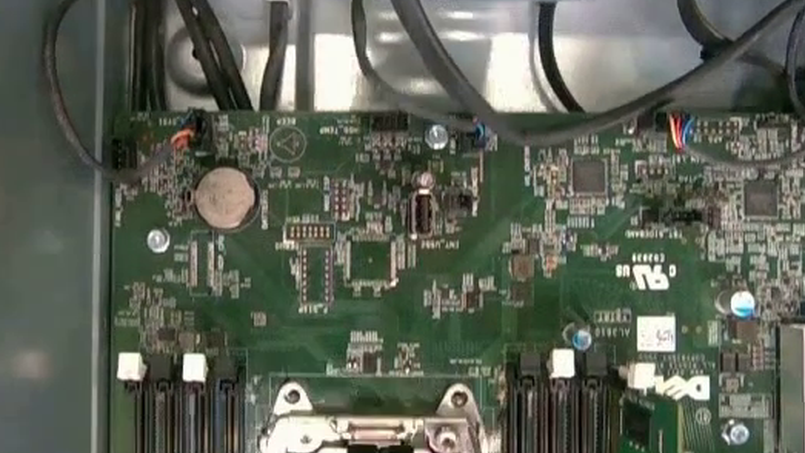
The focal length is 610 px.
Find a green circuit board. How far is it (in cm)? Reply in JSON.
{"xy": [337, 253], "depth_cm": 20.7}
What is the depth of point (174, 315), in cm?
20.7
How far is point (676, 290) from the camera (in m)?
0.205
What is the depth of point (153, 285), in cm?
20.8
